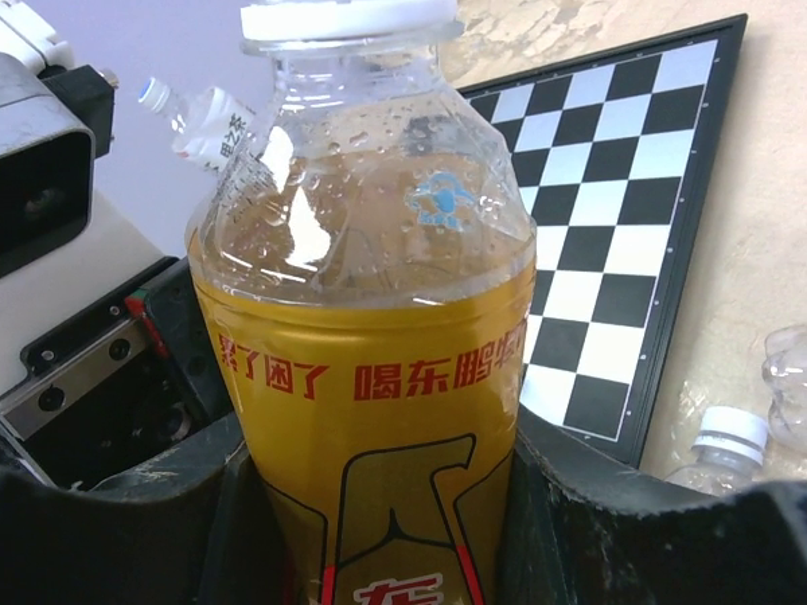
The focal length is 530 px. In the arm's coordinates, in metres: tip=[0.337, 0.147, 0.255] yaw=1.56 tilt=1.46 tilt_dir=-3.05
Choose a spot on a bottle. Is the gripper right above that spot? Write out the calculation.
Bottle: at (361, 245)
Where the gripper would land: (648, 502)
Gap right in the picture ≈ 0.053 m (measured parallel to the ground, though from here the point appears left of the landing spot)
Gap up in the picture ≈ -0.018 m (measured parallel to the ground, though from here the point appears above the landing spot)
Picture right, in the arm's axes = (cos(yaw), sin(yaw)) = (cos(1.56), sin(1.56)) = (0.011, 1.000)
Picture up, in the arm's axes = (-sin(yaw), cos(yaw)) = (-1.000, 0.011)
Move = gap right × picture right + gap up × picture up = 0.053 × (0.011, 1.000) + (-0.018) × (-1.000, 0.011) = (0.019, 0.053) m
New position = tip + move = (0.337, 0.147) + (0.019, 0.053) = (0.356, 0.200) m
Distance to move = √(0.019² + 0.053²) = 0.056 m
Lined up (within 0.02 m)? 0.056 ≥ 0.02, so no
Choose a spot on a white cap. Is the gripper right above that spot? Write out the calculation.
White cap: at (737, 430)
Where the gripper would land: (648, 502)
Gap right in the picture ≈ 0.054 m
Gap up in the picture ≈ 0.026 m
Picture right, in the arm's axes = (cos(yaw), sin(yaw)) = (cos(1.56), sin(1.56)) = (0.011, 1.000)
Picture up, in the arm's axes = (-sin(yaw), cos(yaw)) = (-1.000, 0.011)
Move = gap right × picture right + gap up × picture up = 0.054 × (0.011, 1.000) + 0.026 × (-1.000, 0.011) = (-0.025, 0.054) m
New position = tip + move = (0.337, 0.147) + (-0.025, 0.054) = (0.312, 0.201) m
Distance to move = √((-0.025)² + 0.054²) = 0.060 m
Lined up (within 0.02 m)? 0.060 ≥ 0.02, so no
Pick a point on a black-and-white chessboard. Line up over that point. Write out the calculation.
Black-and-white chessboard: at (612, 131)
Where the gripper would land: (648, 502)
Gap right in the picture ≈ 0.040 m (measured parallel to the ground, though from here the point appears left of the landing spot)
Gap up in the picture ≈ 0.258 m
Picture right, in the arm's axes = (cos(yaw), sin(yaw)) = (cos(1.56), sin(1.56)) = (0.011, 1.000)
Picture up, in the arm's axes = (-sin(yaw), cos(yaw)) = (-1.000, 0.011)
Move = gap right × picture right + gap up × picture up = 0.040 × (0.011, 1.000) + 0.258 × (-1.000, 0.011) = (-0.258, 0.043) m
New position = tip + move = (0.337, 0.147) + (-0.258, 0.043) = (0.079, 0.190) m
Distance to move = √((-0.258)² + 0.043²) = 0.262 m
Lined up to begin with (within 0.02 m)? 0.262 ≥ 0.02, so no
